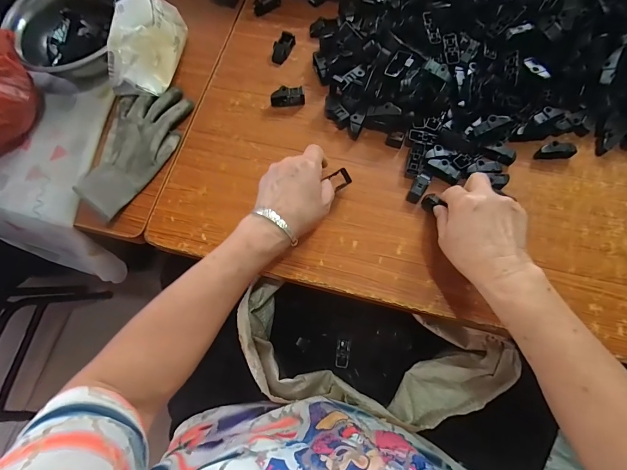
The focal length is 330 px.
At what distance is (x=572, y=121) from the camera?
1.477 ft

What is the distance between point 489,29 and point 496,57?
0.134 feet

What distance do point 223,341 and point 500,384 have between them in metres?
0.398

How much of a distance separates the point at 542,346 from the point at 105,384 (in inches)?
14.81

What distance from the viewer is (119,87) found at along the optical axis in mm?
486

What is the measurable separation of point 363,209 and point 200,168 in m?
0.238

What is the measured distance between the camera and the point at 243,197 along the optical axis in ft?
1.490

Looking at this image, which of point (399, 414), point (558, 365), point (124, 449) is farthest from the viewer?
point (399, 414)

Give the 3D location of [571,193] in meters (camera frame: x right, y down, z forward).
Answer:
(0.340, -0.054, 0.433)

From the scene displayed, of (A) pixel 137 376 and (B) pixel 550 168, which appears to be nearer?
(A) pixel 137 376

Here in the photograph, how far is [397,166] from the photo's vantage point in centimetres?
45.9

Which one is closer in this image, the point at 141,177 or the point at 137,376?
the point at 137,376

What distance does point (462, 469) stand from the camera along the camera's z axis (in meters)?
0.412

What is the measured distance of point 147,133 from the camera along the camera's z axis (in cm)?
47.2

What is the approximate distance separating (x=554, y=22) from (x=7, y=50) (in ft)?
2.402

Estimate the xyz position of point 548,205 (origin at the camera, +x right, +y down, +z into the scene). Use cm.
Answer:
(30.6, -3.8, 42.7)

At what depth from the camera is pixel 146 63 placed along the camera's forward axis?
47.6 cm

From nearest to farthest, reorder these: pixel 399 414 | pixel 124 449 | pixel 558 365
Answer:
pixel 124 449
pixel 558 365
pixel 399 414

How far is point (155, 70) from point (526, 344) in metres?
0.577

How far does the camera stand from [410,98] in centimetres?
44.1

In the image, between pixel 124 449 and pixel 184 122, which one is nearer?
pixel 124 449

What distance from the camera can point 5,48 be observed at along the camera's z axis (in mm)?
456

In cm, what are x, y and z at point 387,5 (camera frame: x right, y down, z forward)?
(11.5, -35.6, 51.0)
